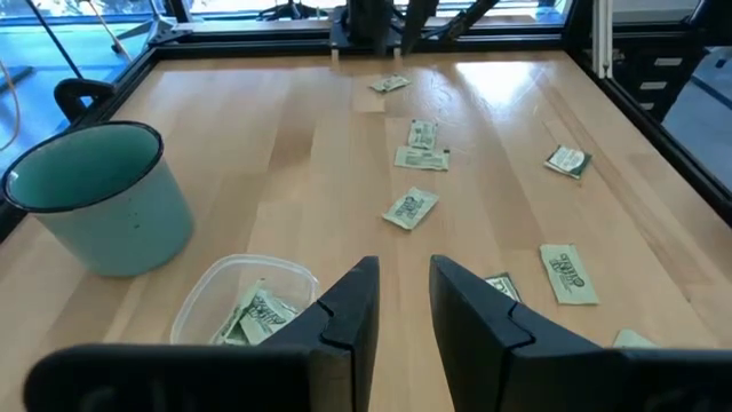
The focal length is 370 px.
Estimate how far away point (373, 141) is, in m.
0.46
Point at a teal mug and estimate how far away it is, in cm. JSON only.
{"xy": [93, 181], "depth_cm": 33.3}
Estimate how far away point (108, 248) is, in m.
0.29
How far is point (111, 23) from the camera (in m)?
2.90
